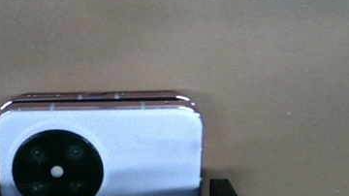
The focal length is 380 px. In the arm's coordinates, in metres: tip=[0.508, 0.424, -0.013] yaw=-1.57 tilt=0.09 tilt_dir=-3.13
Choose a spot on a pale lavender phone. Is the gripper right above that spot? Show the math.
Pale lavender phone: at (100, 174)
Going straight down, the gripper lands at: (100, 186)
Offset right in the picture: about 0.002 m
Offset up in the picture: about 0.022 m
Picture right, in the arm's axes = (cos(yaw), sin(yaw)) = (cos(-1.57), sin(-1.57)) = (0.001, -1.000)
Picture up, in the arm's axes = (-sin(yaw), cos(yaw)) = (1.000, 0.001)
Move = offset right * picture right + offset up * picture up = 0.002 * (0.001, -1.000) + 0.022 * (1.000, 0.001) = (0.022, -0.002) m
New position = tip + move = (0.508, 0.424) + (0.022, -0.002) = (0.530, 0.422) m
Distance to move = sqrt(0.022^2 + (-0.002)^2) = 0.022 m
Lined up (within 0.02 m)? 0.022 >= 0.02, so no
